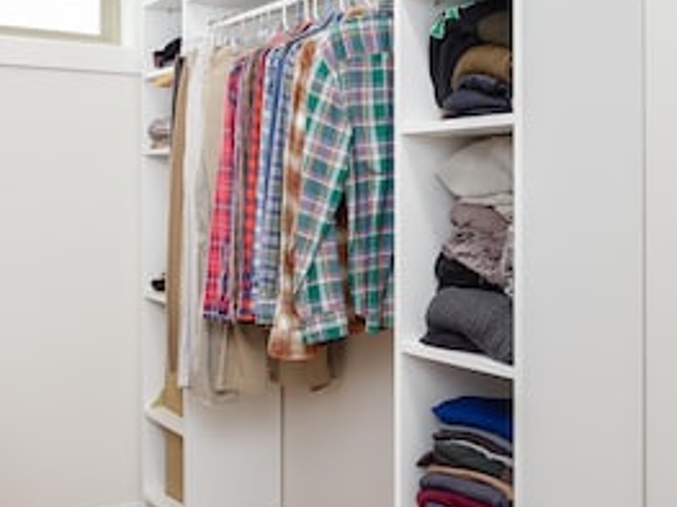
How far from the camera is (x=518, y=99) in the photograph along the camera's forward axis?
157 cm

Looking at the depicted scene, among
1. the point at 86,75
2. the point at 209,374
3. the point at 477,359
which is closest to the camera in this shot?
the point at 477,359

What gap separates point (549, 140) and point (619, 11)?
0.32m

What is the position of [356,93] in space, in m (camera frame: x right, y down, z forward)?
(0.04, -0.37, 2.06)

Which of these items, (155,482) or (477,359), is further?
(155,482)

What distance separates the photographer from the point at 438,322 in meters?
1.82

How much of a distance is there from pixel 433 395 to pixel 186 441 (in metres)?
1.18

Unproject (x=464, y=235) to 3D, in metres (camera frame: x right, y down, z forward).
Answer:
(0.26, -0.04, 1.84)

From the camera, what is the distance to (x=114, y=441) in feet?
10.5

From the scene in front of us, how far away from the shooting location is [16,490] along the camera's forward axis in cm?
303

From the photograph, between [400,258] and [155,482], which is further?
[155,482]

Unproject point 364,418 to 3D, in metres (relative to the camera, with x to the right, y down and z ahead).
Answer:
(0.08, 0.48, 2.68)

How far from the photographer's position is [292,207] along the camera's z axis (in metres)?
2.09

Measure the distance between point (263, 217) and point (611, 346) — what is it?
0.91 meters

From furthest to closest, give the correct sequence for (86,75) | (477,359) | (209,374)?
(86,75) > (209,374) > (477,359)

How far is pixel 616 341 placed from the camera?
1.74m

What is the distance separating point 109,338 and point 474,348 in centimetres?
178

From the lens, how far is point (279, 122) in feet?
7.24

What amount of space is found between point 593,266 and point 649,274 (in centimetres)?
15

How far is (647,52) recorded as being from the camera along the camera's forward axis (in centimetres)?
174

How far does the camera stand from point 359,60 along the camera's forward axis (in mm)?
2064

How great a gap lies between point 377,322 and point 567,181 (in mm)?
654

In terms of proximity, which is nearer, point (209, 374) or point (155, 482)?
point (209, 374)
